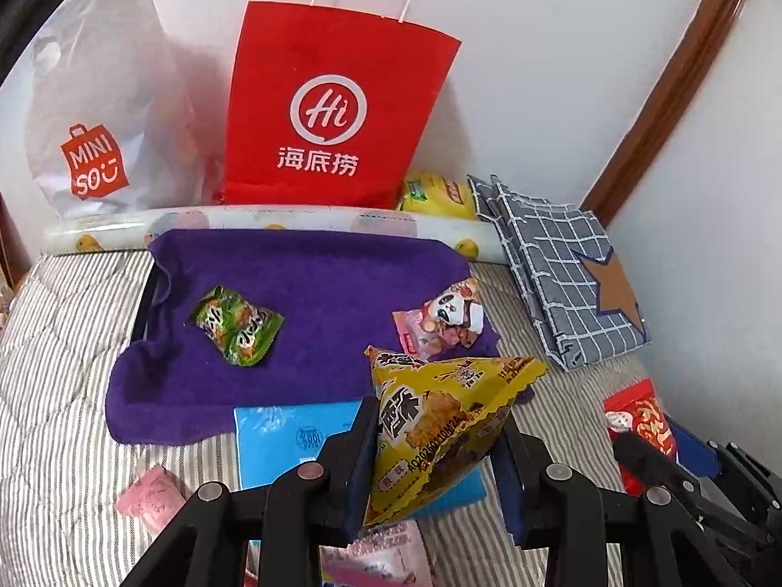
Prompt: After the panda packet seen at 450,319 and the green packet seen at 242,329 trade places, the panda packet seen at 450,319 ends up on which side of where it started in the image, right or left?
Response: Left.

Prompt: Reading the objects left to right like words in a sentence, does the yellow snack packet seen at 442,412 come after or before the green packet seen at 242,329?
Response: After.

